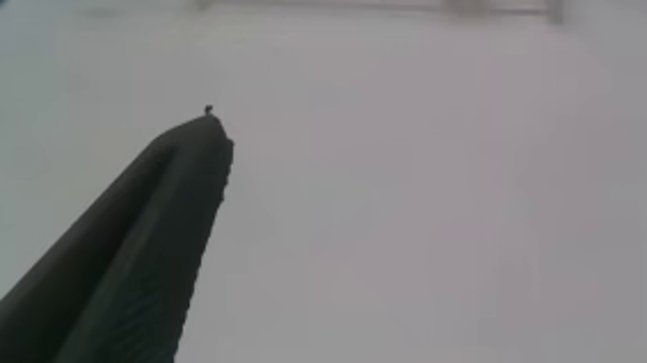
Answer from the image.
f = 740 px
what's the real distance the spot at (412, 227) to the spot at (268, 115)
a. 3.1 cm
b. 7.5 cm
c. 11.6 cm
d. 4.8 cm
c. 11.6 cm
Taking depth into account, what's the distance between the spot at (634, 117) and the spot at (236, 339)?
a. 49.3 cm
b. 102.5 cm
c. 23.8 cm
c. 23.8 cm
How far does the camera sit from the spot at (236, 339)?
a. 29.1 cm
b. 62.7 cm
a. 29.1 cm
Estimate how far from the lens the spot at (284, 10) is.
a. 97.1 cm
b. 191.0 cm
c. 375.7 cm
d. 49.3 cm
d. 49.3 cm
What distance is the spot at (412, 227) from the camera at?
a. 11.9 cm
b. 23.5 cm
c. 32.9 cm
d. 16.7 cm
c. 32.9 cm
